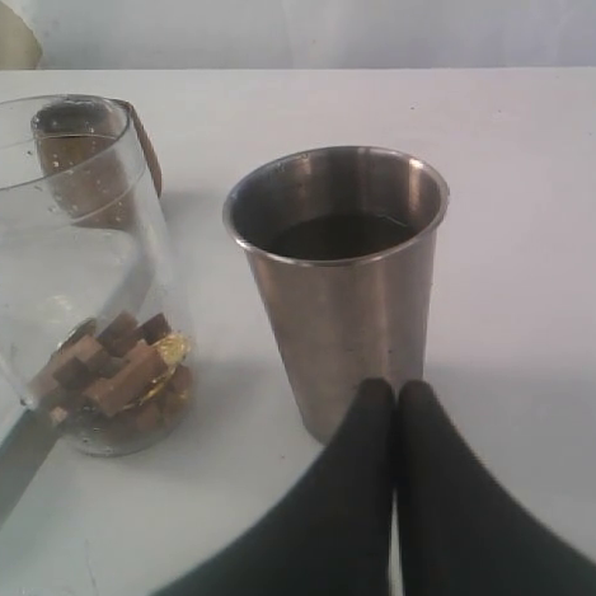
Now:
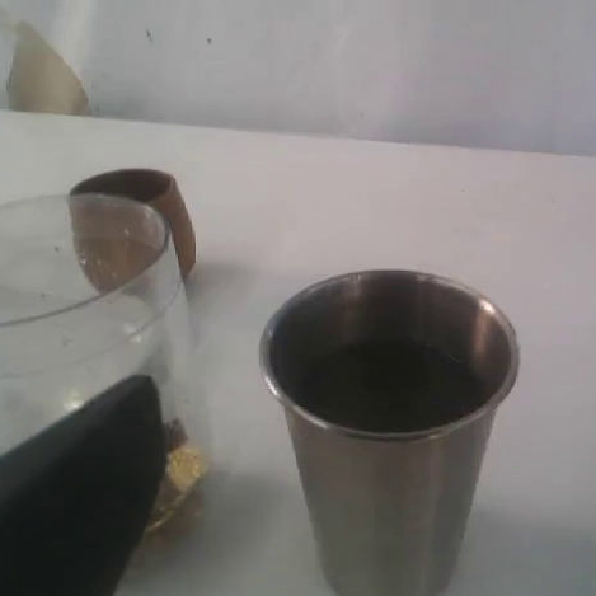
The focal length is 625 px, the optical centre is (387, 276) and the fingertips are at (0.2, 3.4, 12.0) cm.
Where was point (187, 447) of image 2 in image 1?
[172, 335]
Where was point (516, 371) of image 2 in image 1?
[445, 209]
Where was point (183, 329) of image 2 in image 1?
[157, 216]
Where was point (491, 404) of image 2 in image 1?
[424, 233]
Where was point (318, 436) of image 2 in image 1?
[282, 274]
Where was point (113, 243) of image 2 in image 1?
[80, 141]
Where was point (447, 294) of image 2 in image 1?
[383, 160]
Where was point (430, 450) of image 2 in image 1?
[374, 273]
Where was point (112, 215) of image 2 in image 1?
[76, 111]
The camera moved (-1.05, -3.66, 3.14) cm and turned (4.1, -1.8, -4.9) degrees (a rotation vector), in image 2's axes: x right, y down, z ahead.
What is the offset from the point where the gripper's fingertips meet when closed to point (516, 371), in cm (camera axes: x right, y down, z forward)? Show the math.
Match in image 1: (445, 209)
Lens distortion: small
Without the rotation = (445, 209) rotated by (-4.1, 1.8, 4.9) degrees = (468, 260)
Disparity in y = 260 - 371 = -111 px
Pixels from centre = 260 - 276 = -16 px
Depth = (focal length × move down - pixels from centre × move ahead) / disparity = (625 × (-3.66) - (-16) × 3.14) / (-111) = (-2287.5 - (-50.24)) / (-111) = -2237.26 / (-111) = 20.2 cm
Right of the camera = (x - centre x) × depth / focal length = (516 - 387) × 20.2 / 625 = 4.2 cm
Down from the camera = (y - centre y) × depth / focal length = (371 - 276) × 20.2 / 625 = 3.1 cm
Offset = (right, down, depth) - fingertips = (4.2, 3.1, 20.2) - (0.2, 3.4, 12.0) = (4.0, -0.3, 8.2) cm
If I closed now, would that point be between the fingertips? no
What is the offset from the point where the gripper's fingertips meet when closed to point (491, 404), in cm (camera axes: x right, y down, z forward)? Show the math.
Match in image 1: (424, 233)
Lens distortion: small
Without the rotation = (424, 233) rotated by (-4.1, 1.8, 4.9) degrees = (445, 282)
Disparity in y = 282 - 404 = -122 px
Pixels from centre = 282 - 276 = 6 px
Depth = (focal length × move down - pixels from centre × move ahead) / disparity = (625 × (-3.66) - 6 × 3.14) / (-122) = (-2287.5 - 18.84) / (-122) = -2306.34 / (-122) = 18.9 cm
Right of the camera = (x - centre x) × depth / focal length = (491 - 387) × 18.9 / 625 = 3.1 cm
Down from the camera = (y - centre y) × depth / focal length = (404 - 276) × 18.9 / 625 = 3.9 cm
Offset = (right, down, depth) - fingertips = (3.1, 3.9, 18.9) - (0.2, 3.4, 12.0) = (2.9, 0.5, 6.9) cm
If I closed now, would that point be between the fingertips? no
